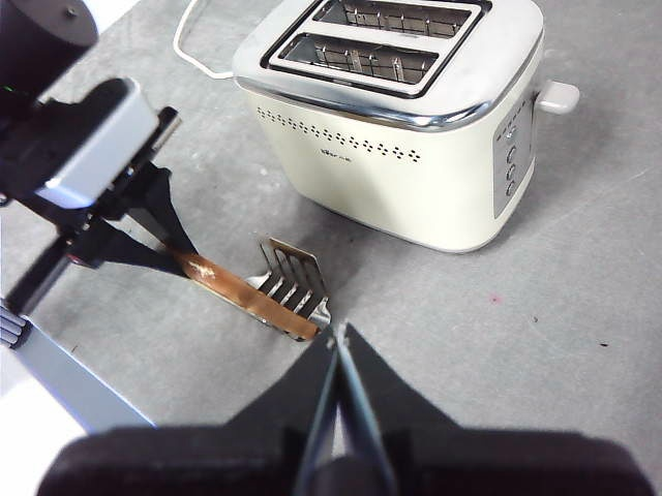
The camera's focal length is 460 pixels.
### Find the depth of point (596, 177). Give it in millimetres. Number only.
467

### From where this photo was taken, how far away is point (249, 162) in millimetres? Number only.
622

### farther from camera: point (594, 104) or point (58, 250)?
point (594, 104)

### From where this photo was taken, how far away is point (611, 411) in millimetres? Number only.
353

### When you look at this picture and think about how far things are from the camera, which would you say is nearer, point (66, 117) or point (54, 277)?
point (66, 117)

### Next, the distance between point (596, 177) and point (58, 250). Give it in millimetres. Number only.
473

